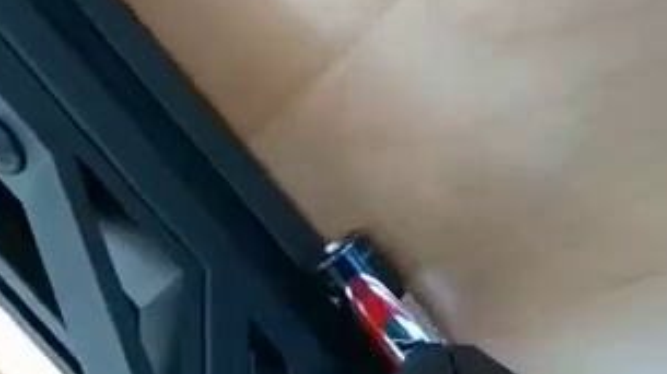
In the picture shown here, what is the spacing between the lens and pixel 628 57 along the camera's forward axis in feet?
0.255

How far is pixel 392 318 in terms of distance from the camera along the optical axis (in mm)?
111

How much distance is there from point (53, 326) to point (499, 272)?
0.285ft

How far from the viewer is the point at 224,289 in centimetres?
10.9

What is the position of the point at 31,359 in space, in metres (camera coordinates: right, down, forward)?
(-0.093, 0.053, 0.217)

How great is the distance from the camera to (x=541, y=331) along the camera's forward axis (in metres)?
0.104

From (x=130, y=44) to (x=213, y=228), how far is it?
0.103 ft

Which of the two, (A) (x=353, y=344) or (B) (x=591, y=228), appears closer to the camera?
(B) (x=591, y=228)

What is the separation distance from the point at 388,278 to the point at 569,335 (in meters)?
0.029

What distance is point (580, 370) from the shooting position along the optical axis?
103mm

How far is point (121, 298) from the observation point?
0.106 metres

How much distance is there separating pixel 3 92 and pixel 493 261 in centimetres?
7.4

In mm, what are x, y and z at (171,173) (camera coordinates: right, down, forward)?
(-25, -2, 110)

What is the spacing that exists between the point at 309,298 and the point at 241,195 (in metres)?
0.020

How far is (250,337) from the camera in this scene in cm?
11.0

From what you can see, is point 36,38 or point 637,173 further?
point 36,38

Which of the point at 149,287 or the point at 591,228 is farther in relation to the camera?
the point at 149,287

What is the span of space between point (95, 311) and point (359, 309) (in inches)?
1.59

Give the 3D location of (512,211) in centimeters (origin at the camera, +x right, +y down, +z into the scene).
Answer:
(2.5, 0.3, 9.6)

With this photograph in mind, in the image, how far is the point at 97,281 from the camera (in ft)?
0.341

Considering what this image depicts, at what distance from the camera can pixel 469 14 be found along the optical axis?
0.283 feet
